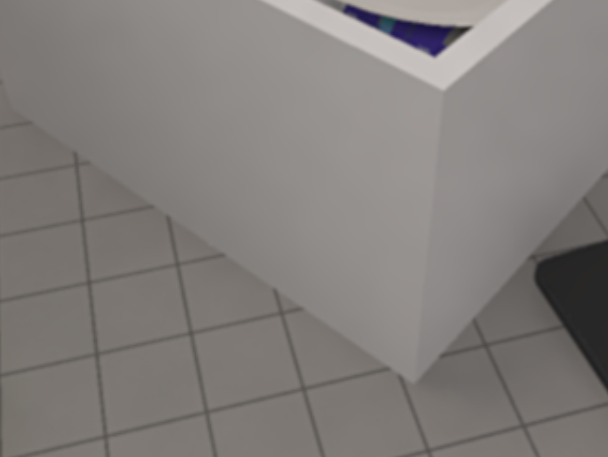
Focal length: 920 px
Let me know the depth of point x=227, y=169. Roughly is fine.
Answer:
The camera sees point x=227, y=169 at a depth of 17in.
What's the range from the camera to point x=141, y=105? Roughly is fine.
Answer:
In camera coordinates, point x=141, y=105 has a depth of 17in.
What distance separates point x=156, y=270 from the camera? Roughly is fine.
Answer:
Point x=156, y=270 lies at roughly 18in from the camera.
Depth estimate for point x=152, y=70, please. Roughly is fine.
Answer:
Point x=152, y=70 appears at a camera distance of 16in.
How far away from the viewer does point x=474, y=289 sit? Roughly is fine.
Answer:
The distance from the camera to point x=474, y=289 is 17in.
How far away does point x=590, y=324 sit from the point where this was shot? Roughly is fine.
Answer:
Point x=590, y=324 appears at a camera distance of 17in.
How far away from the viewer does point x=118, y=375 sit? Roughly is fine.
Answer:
Looking through the camera, point x=118, y=375 is about 17in away.
